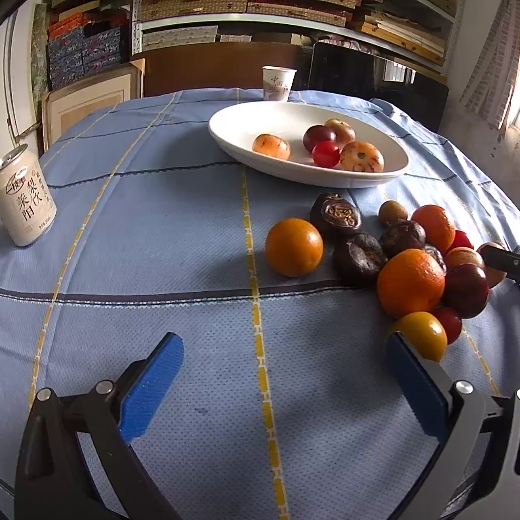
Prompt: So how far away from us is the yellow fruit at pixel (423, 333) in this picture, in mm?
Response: ~114mm

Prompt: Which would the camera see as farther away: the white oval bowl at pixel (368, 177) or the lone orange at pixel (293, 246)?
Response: the white oval bowl

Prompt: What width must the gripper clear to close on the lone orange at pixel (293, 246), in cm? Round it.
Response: ~4cm

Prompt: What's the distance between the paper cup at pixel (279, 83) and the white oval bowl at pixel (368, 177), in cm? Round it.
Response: ~38cm

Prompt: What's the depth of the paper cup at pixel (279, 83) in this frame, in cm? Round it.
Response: ~42cm

